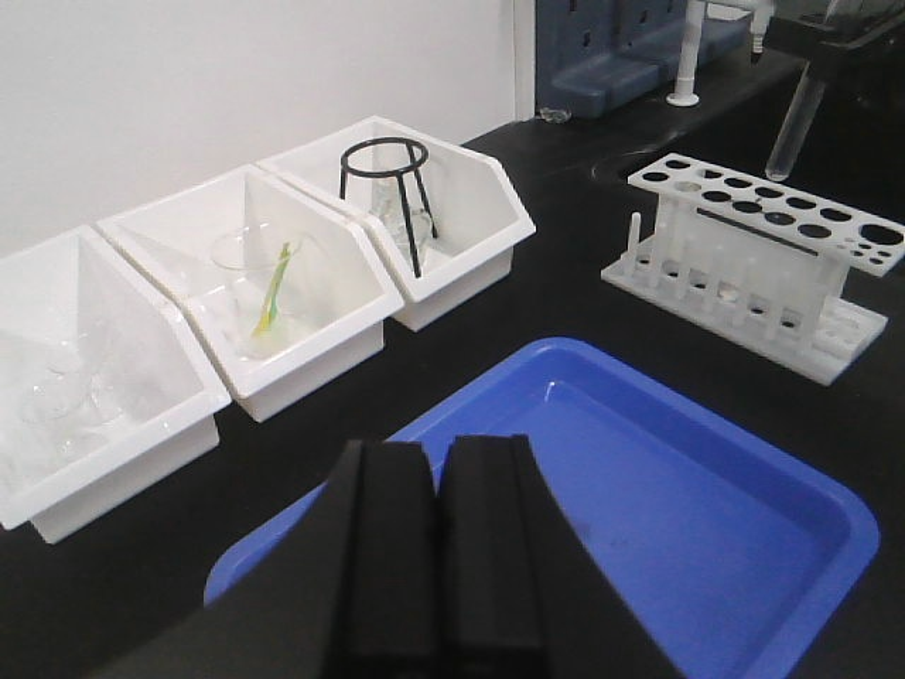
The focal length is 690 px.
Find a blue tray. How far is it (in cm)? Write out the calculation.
Pixel: (730, 545)
Opposite edges: (497, 365), (821, 625)
Apparent size = sqrt((821 - 497)^2 + (625 - 365)^2) = 415 px
True size ≈ 26.3 cm
Depth = focal length * true size / apparent size = 690 * 26.3 / 415 = 43.7 cm
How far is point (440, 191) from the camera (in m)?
0.719
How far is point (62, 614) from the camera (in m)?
0.440
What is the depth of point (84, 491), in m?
0.470
